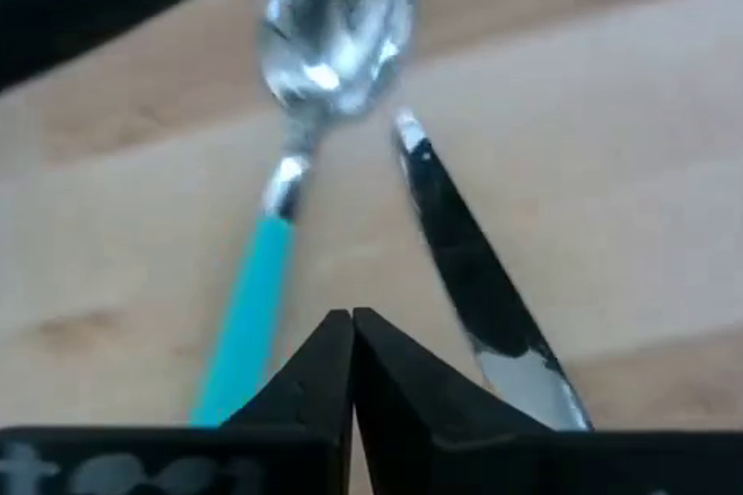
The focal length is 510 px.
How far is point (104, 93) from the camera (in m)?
0.155
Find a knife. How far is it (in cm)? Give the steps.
Pixel: (523, 372)
Edges: (451, 296), (503, 266)
Size in the image = √((503 − 451)² + (296 − 266)²) = 60 px
Actual size ≈ 1.7 cm
Distance from the camera = focal length × actual size / size in the image = 510 × 1.7 / 60 = 14.4 cm
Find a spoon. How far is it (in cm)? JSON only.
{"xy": [339, 10], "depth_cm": 14.4}
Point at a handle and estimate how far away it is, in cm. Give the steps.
Pixel: (233, 379)
Edges: (225, 315), (274, 332)
Size in the image = √((274 − 225)² + (332 − 315)²) = 52 px
Actual size ≈ 1.6 cm
Distance from the camera = focal length × actual size / size in the image = 510 × 1.6 / 52 = 15.7 cm
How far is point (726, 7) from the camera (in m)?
0.134
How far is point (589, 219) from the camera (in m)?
0.140
